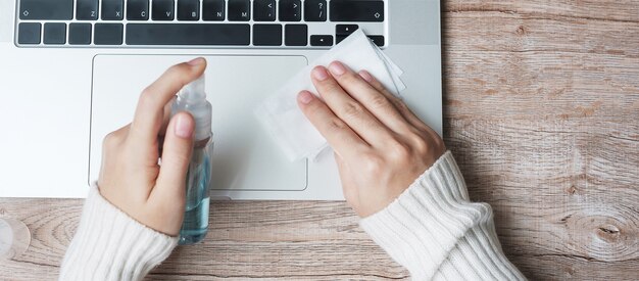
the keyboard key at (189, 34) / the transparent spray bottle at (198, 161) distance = 0.101 m
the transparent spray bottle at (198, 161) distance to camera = 0.600 m
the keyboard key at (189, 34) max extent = 0.091 m
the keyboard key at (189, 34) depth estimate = 0.636 m
